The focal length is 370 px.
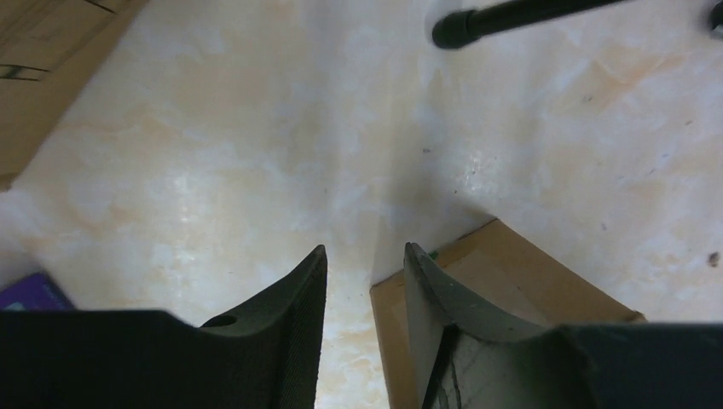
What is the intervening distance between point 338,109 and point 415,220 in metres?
0.081

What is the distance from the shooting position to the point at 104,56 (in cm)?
19.2

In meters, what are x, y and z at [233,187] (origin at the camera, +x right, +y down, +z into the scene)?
(-0.079, -0.010, 0.216)

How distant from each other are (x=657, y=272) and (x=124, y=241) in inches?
13.70

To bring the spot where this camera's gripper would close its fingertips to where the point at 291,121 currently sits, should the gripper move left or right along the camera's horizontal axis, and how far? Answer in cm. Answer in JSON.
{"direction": "left", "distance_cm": 4.3}

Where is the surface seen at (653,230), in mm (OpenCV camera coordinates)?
(190, 17, 242)

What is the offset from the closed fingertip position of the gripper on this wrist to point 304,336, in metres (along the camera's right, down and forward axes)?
(-0.015, 0.012, -0.063)

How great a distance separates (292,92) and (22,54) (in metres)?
0.114

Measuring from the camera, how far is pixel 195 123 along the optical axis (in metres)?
0.206

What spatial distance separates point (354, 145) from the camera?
21.5 centimetres

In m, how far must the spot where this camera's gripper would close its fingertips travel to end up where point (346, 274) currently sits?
0.090

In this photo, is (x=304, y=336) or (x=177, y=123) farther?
(x=177, y=123)

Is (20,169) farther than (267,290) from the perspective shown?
Yes

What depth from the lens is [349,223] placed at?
22.7cm

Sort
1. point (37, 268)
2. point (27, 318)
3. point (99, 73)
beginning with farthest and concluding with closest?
point (37, 268)
point (99, 73)
point (27, 318)

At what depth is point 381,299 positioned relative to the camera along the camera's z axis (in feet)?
0.709

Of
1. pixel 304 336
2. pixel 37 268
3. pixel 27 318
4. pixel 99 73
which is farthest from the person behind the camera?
pixel 37 268

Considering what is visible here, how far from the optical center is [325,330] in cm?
24.4

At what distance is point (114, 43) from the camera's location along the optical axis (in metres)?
0.191

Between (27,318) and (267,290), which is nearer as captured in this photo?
(27,318)

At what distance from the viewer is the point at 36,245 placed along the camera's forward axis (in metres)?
0.216

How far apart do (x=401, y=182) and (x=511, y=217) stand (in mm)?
75

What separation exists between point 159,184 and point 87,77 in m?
0.066

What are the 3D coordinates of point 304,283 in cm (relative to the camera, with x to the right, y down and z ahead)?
(-1.7, 2.1, 10.0)

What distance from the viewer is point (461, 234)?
0.233 meters

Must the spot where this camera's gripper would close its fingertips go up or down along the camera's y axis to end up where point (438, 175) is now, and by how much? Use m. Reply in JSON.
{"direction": "up", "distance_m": 0.037}

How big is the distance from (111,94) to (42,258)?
11.0 cm
